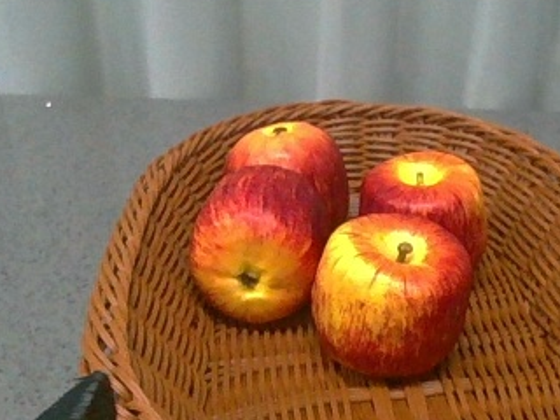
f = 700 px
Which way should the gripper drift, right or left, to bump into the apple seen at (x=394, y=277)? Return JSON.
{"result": "right"}
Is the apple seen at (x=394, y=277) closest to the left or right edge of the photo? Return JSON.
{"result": "right"}
